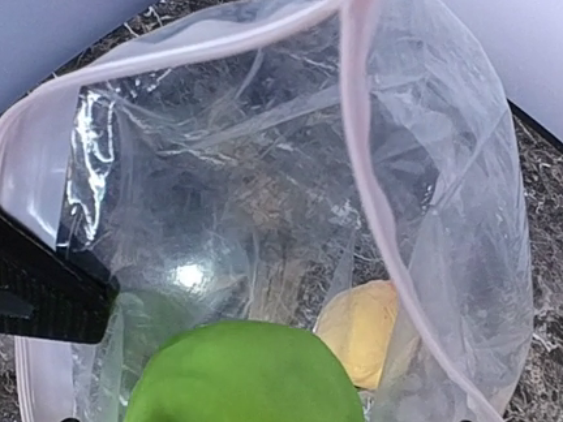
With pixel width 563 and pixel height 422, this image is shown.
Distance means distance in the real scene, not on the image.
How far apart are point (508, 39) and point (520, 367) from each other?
349mm

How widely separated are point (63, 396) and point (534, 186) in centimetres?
46.2

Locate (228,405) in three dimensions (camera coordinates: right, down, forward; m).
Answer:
(-0.012, 0.045, 0.095)

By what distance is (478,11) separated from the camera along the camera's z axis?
1.452 ft

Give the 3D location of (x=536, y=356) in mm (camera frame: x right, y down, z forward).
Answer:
(232, 129, 345)

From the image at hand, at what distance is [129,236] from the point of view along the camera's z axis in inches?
3.31

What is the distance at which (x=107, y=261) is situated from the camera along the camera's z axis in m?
0.084

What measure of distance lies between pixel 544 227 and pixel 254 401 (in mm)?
410

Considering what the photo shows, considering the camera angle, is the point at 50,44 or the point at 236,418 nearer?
the point at 236,418

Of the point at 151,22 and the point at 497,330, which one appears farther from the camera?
the point at 151,22

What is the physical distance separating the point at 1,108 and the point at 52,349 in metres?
0.568

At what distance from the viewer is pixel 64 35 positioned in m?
0.532

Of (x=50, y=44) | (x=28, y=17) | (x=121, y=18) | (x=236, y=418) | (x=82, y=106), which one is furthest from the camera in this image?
(x=121, y=18)

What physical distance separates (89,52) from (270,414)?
1.829 ft

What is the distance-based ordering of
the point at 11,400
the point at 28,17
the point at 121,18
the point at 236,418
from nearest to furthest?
the point at 236,418, the point at 11,400, the point at 28,17, the point at 121,18

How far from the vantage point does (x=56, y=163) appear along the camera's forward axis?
0.072 m

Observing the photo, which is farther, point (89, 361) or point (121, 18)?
point (121, 18)

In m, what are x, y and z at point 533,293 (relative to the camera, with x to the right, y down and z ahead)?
(0.238, 0.076, 0.370)

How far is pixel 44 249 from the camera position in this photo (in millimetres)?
76

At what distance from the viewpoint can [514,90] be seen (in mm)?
478

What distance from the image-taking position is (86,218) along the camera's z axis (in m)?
0.079

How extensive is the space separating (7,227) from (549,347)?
424 mm

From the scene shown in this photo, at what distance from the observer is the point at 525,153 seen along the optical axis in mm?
440
